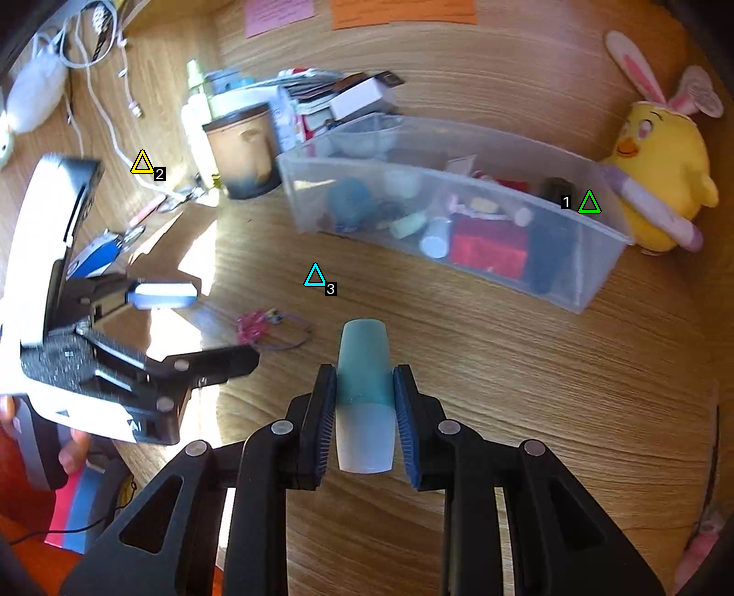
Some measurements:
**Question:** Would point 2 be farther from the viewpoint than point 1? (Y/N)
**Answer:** Y

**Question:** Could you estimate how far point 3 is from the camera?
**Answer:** about 21.7 cm

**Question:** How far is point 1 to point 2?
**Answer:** about 62.2 cm

